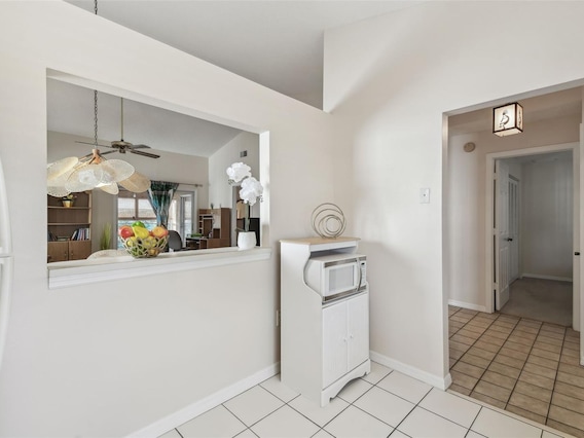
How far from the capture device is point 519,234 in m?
6.14

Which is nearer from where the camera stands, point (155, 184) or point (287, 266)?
point (287, 266)

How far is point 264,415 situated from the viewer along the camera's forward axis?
6.43 ft

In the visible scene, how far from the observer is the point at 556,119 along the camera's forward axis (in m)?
3.44

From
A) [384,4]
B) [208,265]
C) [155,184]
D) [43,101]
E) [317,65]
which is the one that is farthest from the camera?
[155,184]

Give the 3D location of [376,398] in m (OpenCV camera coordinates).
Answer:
(0.61, 1.29, 2.14)

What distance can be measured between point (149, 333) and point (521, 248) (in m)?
7.26

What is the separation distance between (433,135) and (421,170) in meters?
0.28

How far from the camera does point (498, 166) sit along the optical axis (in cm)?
389

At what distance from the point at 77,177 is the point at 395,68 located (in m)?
2.69

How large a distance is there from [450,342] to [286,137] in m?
2.64

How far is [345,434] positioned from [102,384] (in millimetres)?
1401

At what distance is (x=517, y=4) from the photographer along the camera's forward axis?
1.93 metres

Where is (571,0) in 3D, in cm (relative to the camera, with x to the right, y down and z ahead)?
(165, -129, 175)

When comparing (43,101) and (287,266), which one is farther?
(287,266)

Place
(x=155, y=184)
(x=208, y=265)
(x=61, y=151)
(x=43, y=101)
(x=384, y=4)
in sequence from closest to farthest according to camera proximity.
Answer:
(x=43, y=101), (x=208, y=265), (x=384, y=4), (x=61, y=151), (x=155, y=184)

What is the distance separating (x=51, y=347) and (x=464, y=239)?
4424mm

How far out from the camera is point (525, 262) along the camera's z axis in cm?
625

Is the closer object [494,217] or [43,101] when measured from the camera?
[43,101]

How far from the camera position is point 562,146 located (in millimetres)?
3388

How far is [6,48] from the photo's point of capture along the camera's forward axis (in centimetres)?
133

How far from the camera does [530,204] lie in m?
6.14

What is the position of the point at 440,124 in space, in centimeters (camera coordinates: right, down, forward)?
(113, -71, 226)
